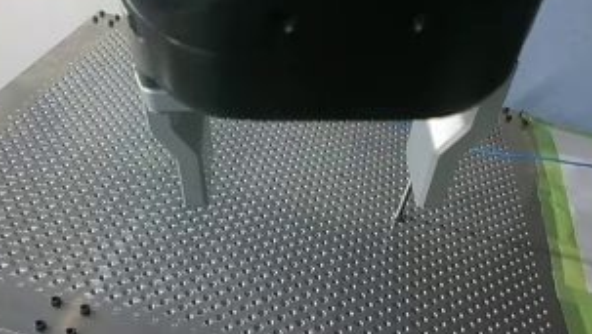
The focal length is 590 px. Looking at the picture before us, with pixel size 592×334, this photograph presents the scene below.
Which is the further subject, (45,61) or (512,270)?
(45,61)

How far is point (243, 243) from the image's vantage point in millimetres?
688

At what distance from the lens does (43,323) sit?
547 millimetres

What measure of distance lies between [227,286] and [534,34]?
102.9 cm

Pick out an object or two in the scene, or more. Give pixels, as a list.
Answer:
- cable (549, 159)

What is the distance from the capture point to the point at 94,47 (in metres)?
1.005

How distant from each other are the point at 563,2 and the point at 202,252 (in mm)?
1115

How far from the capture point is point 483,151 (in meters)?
0.969

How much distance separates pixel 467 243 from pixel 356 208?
147mm

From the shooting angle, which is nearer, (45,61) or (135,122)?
(135,122)

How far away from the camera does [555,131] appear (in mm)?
1083

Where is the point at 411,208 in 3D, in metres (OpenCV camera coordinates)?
(0.155, 0.055, 0.807)

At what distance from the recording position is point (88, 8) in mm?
1620

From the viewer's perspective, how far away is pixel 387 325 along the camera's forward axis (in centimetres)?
63.2

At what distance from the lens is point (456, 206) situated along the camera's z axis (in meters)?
0.830

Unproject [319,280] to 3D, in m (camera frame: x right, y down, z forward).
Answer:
(0.026, 0.127, 0.665)

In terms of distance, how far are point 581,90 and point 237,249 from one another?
91.2 cm
